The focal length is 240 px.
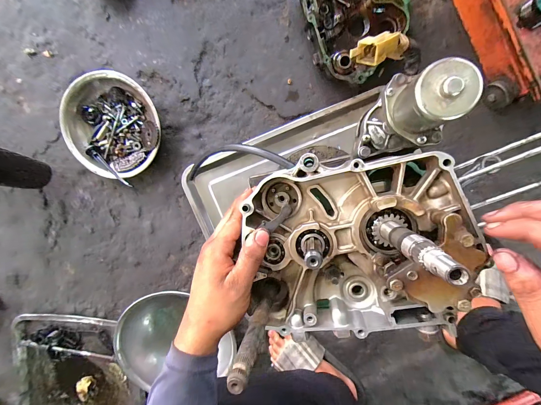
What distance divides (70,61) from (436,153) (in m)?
0.712

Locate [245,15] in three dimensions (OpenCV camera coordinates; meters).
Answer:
(-0.051, -0.380, 0.484)

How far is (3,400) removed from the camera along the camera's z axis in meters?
0.655

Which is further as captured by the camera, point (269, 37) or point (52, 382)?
point (52, 382)

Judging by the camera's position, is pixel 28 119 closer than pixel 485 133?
No

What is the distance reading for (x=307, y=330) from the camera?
0.244 meters

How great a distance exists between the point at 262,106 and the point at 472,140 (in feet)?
1.459

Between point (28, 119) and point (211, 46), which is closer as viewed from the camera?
point (211, 46)

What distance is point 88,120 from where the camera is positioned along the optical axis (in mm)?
524

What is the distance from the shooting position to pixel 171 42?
0.502 m

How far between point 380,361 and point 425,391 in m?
0.125

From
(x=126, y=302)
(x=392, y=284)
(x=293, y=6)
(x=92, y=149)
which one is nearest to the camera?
(x=392, y=284)

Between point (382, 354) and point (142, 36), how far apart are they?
891mm

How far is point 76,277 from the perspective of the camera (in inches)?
23.57

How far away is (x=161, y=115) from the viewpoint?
20.87 inches

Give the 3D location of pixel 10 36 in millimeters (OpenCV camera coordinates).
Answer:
(-569, -363, 521)

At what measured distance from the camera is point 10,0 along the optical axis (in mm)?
513

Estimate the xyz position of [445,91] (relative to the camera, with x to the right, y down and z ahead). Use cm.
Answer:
(13.8, -8.8, 18.9)

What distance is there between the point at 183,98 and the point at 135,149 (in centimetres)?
15.6

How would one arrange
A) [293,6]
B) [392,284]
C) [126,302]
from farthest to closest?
[126,302] > [293,6] > [392,284]

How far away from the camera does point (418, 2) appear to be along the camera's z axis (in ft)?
1.555

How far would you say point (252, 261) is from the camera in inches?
8.68

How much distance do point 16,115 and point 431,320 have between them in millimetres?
862
